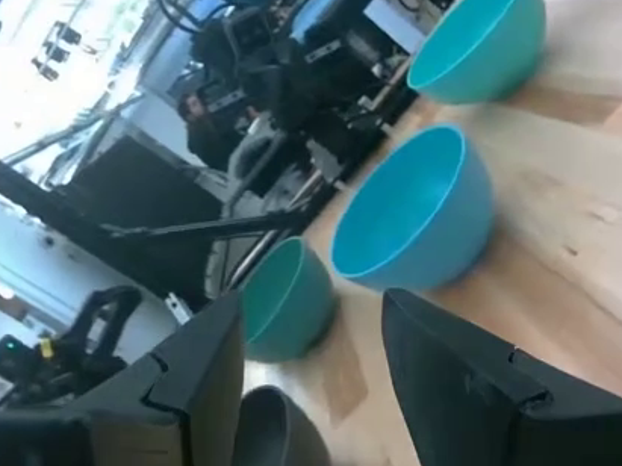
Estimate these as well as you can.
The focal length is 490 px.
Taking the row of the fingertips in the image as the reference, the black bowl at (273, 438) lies below it.
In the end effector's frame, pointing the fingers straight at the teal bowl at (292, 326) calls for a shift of 1.5 cm right and 21.1 cm down.
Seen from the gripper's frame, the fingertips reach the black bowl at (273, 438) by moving 0.6 cm left, 25.3 cm down and 22.0 cm forward.
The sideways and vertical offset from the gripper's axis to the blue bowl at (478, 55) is 18.2 cm right and 4.2 cm up.
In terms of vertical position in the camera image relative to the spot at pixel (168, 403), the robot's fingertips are further up.
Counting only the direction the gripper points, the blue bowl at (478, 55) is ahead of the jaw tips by 37.5 cm.
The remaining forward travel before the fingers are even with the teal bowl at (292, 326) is 32.2 cm.
